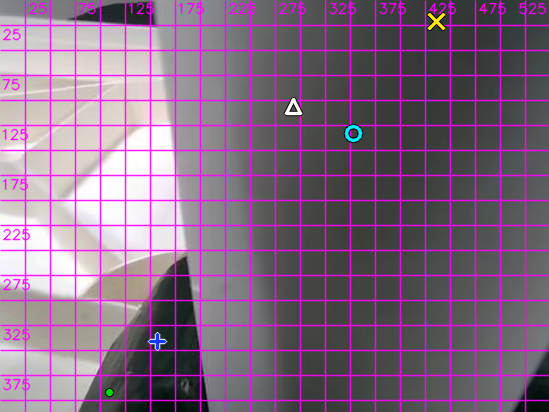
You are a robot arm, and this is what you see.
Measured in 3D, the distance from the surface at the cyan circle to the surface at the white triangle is 7 mm.
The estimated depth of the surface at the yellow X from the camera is 42 mm.
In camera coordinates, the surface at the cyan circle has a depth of 47 mm.
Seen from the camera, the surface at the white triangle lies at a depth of 47 mm.
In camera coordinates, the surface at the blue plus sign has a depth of 61 mm.
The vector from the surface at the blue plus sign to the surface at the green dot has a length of 8 mm.
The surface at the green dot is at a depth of 57 mm.
